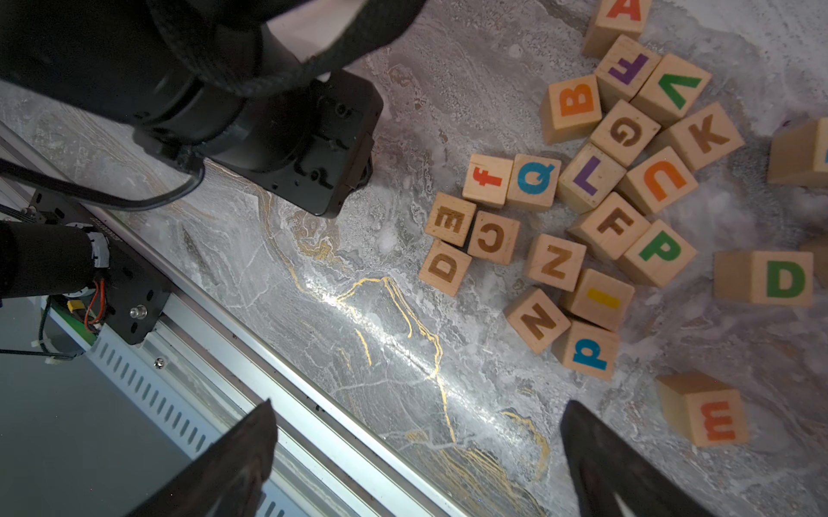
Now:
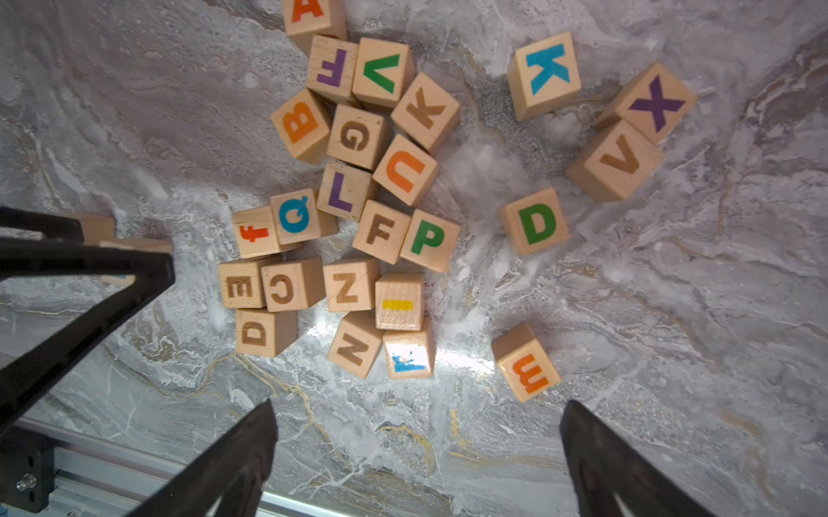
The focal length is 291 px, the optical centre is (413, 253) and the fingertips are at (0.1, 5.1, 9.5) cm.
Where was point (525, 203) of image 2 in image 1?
[778, 256]
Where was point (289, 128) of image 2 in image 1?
[563, 101]
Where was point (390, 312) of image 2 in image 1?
[591, 302]
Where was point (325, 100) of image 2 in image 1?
[604, 91]
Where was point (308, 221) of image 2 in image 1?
[545, 188]
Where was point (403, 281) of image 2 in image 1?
[617, 279]
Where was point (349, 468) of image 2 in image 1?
[452, 437]
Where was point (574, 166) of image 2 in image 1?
[812, 245]
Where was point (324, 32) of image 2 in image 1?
[631, 35]
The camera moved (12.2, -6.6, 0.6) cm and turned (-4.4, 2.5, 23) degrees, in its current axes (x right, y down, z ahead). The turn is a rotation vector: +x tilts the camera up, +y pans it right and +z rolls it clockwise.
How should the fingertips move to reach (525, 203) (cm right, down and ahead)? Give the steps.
Match in image 1: (778, 256)
Lens distortion: small
Without the rotation = (778, 256) rotated by (4.4, -2.5, -23) degrees = (723, 98)
Parallax in x = 723 - 525 = 198 px
Pixels from centre = 723 - 413 = 310 px
Depth = (focal length * move right - pixels from centre * move ahead) / parallax = (291 * 12.2 - 310 * 0.6) / 198 = (3550.2 - 186) / 198 = 3364.2 / 198 = 17.0 cm
Right of the camera ≈ 6.5 cm
Down from the camera ≈ -2.7 cm
From the fingertips = (right, down, depth) - fingertips = (6.5, -2.7, 17.0) - (0.1, 5.1, 9.5) = (6.4, -7.8, 7.5) cm
Between the fingers? no
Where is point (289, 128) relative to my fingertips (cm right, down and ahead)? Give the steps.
Match in image 1: (563, 101)
Lens distortion: small
Without the rotation = (563, 101) rotated by (4.4, -2.5, -23) degrees = (477, 28)
Parallax in x = 477 - 289 = 188 px
Pixels from centre = 477 - 413 = 64 px
Depth = (focal length * move right - pixels from centre * move ahead) / parallax = (291 * 12.2 - 64 * 0.6) / 188 = (3550.2 - 38.4) / 188 = 3511.8 / 188 = 18.7 cm
Right of the camera ≈ -8.0 cm
Down from the camera ≈ -7.5 cm
From the fingertips = (right, down, depth) - fingertips = (-8.0, -7.5, 18.7) - (0.1, 5.1, 9.5) = (-8.1, -12.6, 9.2) cm
Between the fingers? no
